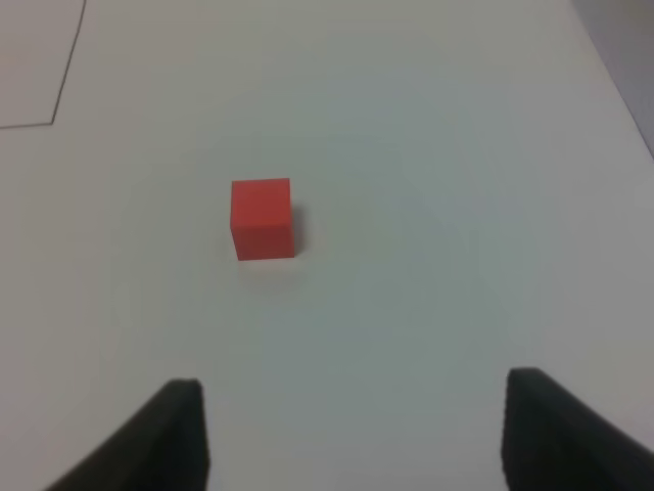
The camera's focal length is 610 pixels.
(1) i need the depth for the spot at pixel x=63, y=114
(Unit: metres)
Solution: 0.514 meters
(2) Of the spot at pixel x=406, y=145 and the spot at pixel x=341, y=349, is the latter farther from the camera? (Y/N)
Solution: N
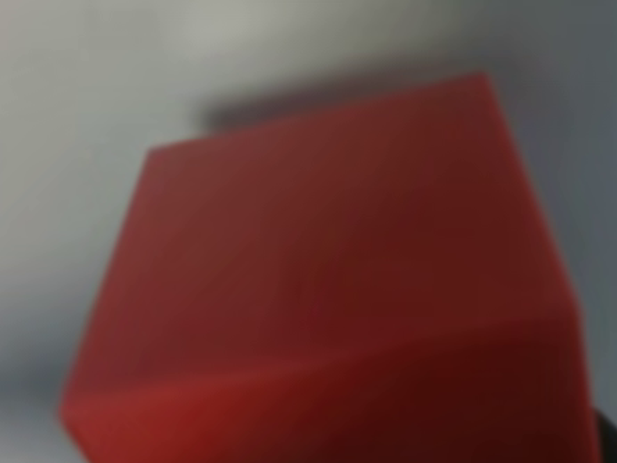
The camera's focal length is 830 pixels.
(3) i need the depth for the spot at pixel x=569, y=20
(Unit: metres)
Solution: 0.113 meters
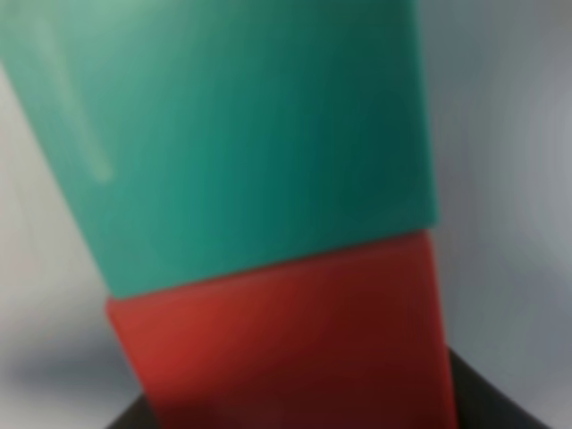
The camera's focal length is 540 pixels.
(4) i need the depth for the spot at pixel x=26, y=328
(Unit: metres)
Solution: 0.115 meters
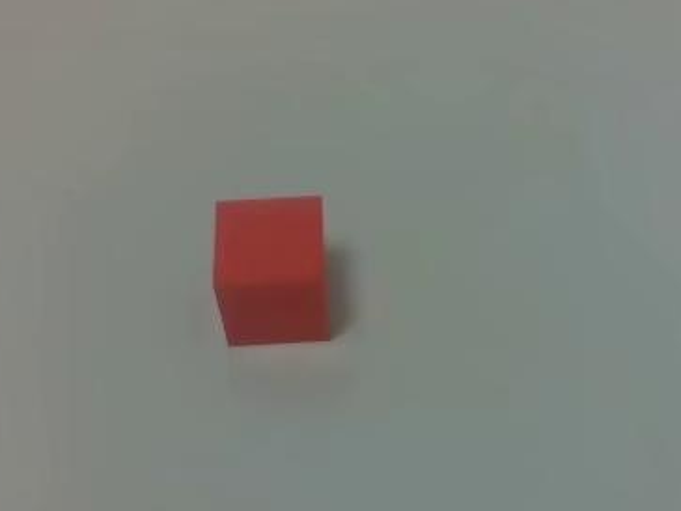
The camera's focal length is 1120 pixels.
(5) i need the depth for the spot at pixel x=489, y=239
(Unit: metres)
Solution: 0.450 meters
